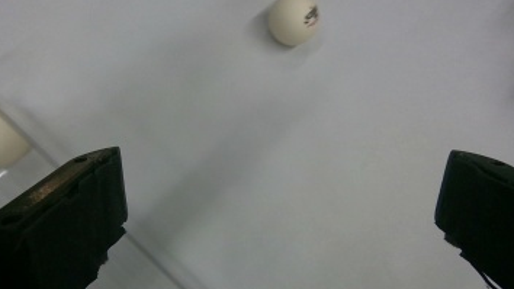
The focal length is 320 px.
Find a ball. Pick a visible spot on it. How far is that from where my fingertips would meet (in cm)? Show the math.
Where the fingertips would meet: at (278, 169), depth ≈ 11.4 cm
Ball: at (294, 19), depth ≈ 23.5 cm
Forward = object depth − fingertip depth = 23.5 − 11.4 = 12.1 cm
Right of the fingertips ≈ 2.2 cm
Down from the fingertips ≈ -10.4 cm
Distance = √(forward² + right² + down²) = √(12.1² + 2.2² + (-10.4)²) = 16.1 cm
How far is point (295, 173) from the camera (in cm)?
24.7
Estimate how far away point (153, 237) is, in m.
0.223
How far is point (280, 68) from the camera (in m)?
0.263
